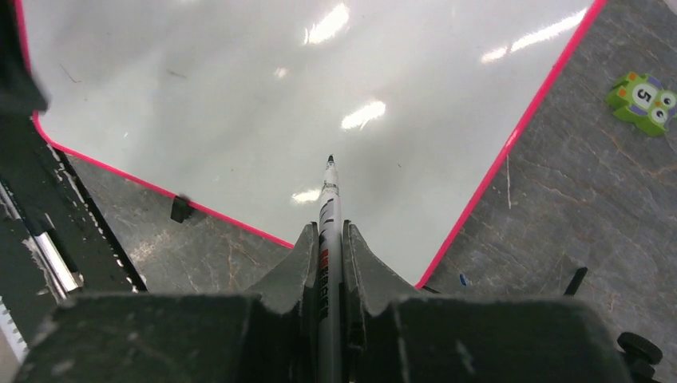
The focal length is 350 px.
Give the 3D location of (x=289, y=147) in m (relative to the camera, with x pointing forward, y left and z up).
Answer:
(0.291, 0.040, 0.038)

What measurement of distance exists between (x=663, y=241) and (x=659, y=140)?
118mm

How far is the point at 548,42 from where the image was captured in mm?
222

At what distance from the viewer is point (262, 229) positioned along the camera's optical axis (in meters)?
0.34

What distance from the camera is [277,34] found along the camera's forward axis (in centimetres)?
25.1

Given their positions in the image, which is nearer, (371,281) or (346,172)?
(371,281)

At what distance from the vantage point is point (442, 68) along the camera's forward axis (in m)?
0.24

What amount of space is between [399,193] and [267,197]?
120 millimetres

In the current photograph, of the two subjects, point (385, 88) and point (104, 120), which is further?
point (104, 120)

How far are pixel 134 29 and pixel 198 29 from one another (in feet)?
0.18

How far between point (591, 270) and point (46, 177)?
1.972ft

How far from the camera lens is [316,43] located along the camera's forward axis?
249mm

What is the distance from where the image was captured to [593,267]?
37.3 centimetres

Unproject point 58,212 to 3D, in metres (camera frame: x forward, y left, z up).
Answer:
(0.365, 0.297, -0.021)

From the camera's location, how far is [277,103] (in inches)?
10.83

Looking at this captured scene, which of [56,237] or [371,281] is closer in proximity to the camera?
[371,281]

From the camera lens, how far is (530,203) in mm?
383
